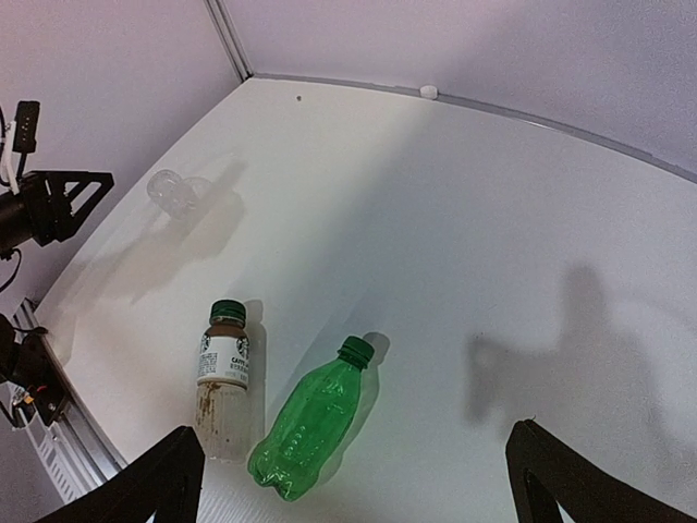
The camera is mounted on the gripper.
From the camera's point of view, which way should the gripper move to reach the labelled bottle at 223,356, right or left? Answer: Left.
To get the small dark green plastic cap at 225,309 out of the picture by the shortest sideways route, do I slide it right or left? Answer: Left.
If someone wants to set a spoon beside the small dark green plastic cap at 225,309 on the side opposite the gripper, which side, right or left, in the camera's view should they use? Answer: Left.
